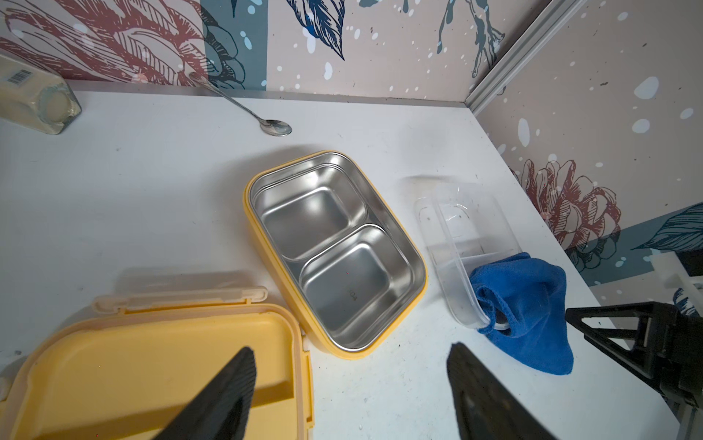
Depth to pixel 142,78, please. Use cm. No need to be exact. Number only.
34
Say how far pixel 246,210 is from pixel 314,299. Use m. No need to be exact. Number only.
0.12
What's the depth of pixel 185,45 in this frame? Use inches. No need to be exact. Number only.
13
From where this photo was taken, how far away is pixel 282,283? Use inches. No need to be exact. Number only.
9
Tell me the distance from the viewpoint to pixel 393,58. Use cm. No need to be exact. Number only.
51
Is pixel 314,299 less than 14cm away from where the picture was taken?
Nope.
